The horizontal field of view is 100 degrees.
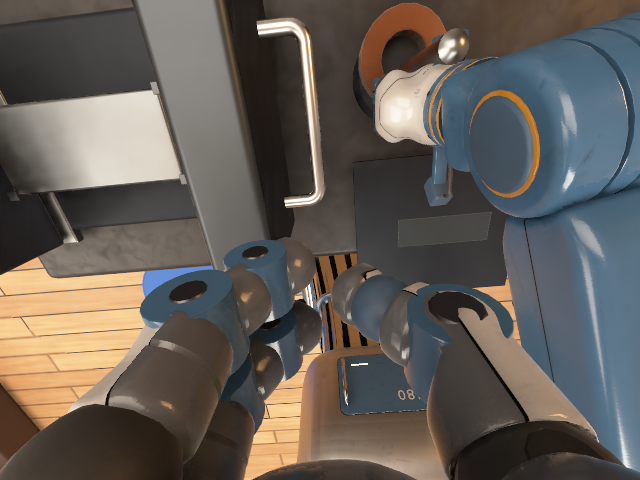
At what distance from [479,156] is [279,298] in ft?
0.381

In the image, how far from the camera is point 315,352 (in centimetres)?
156.2

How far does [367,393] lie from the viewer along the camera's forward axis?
510mm

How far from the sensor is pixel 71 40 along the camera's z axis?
0.318m

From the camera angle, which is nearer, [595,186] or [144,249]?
[595,186]

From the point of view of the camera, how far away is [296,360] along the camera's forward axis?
4.11 inches

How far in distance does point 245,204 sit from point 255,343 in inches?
5.73

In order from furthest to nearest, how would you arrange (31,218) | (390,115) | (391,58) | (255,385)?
(31,218)
(391,58)
(390,115)
(255,385)

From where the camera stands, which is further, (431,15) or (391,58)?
(391,58)

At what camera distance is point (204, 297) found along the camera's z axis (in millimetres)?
68

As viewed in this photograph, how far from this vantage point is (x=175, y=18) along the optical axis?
0.168 m

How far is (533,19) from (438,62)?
246mm

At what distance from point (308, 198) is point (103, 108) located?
0.836 feet

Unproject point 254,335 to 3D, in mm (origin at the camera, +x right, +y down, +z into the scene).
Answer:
(-24, 35, 98)

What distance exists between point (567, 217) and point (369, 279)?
81mm

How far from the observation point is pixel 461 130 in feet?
0.501

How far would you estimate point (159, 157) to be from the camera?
0.320m

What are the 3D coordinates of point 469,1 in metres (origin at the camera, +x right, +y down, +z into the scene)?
(0.178, -0.284, 0.321)

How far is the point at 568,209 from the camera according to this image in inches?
4.08

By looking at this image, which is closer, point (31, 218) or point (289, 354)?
point (289, 354)

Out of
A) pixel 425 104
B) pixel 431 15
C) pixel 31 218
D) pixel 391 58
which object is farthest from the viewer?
pixel 31 218

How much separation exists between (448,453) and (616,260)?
99 mm

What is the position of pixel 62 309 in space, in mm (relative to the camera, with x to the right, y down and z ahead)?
(-1378, 372, 1439)
